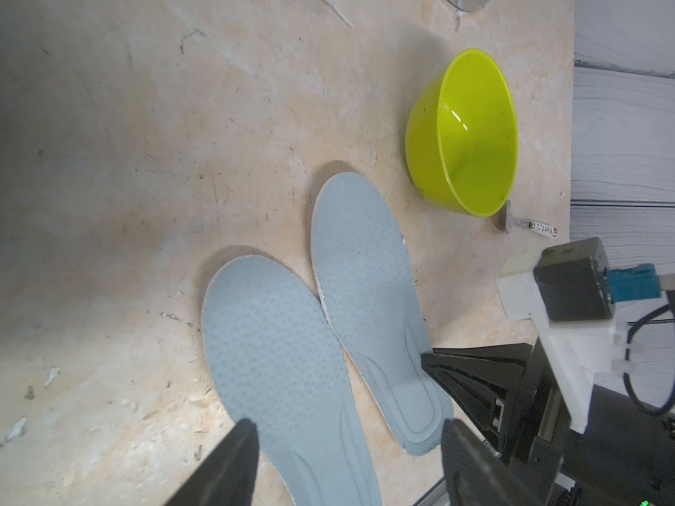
what is distance of the white handle at pixel (538, 228) to the camera
[cm] 39.0 centimetres
I need the actual distance from the white handle at pixel (538, 228) to the spot at (438, 256), not the on-screen one. [cm] 21.3 centimetres
How far off is the spot at (448, 44) from whoever took this picture? [cm] 27.3 centimetres
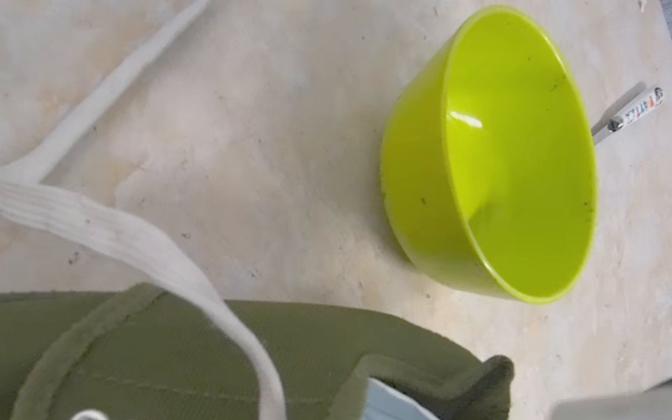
what is distance of the bowl at pixel (490, 158) to the camera
[cm] 27.6 centimetres
I need the actual distance from the bowl at pixel (490, 158) to the spot at (319, 219), not the on-screen one. [cm] 10.1 centimetres
How far off is the spot at (353, 1) from whoever took this picture? [cm] 25.8 centimetres
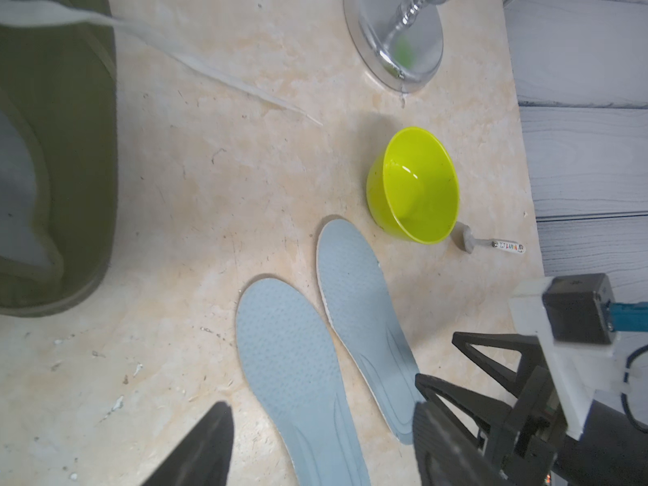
what is distance of the spot at (600, 325) to the camera
[cm] 14.2 centimetres
I need the actual distance from the spot at (535, 391) to the spot at (600, 325), not the on-screen one. [cm] 7.6 centimetres
How far off is the spot at (6, 212) from whoever took this picture? [cm] 12.3 centimetres
